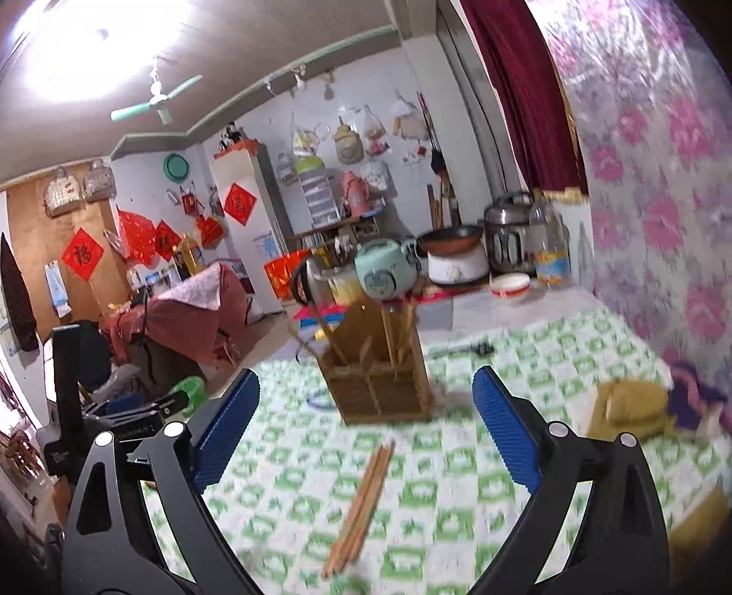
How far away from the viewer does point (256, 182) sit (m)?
2.32 metres
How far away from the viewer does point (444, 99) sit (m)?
1.83 metres
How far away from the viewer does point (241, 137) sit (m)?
2.41 metres
